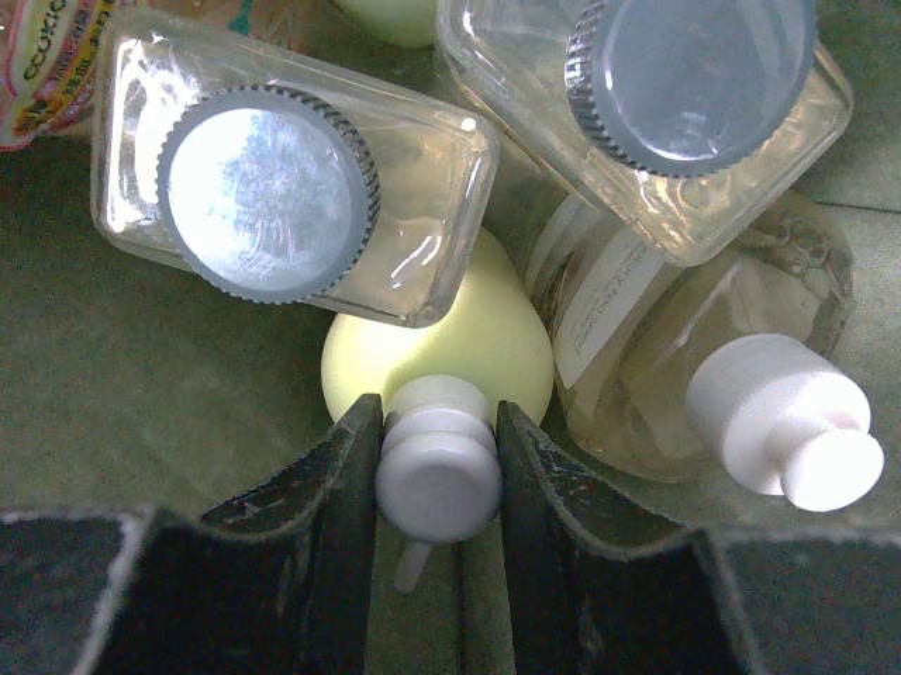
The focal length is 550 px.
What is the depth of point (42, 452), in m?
0.11
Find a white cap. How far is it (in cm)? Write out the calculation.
Location: (783, 421)
Opposite edges: (739, 483), (834, 367)
Span in pixels = sqrt((834 - 739)^2 + (483 - 367)^2) = 150 px
Actual span ≈ 2.9 cm
Depth = focal length * actual span / span in pixels = 550 * 2.9 / 150 = 10.6 cm
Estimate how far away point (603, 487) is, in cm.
8.9
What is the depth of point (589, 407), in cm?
16.1
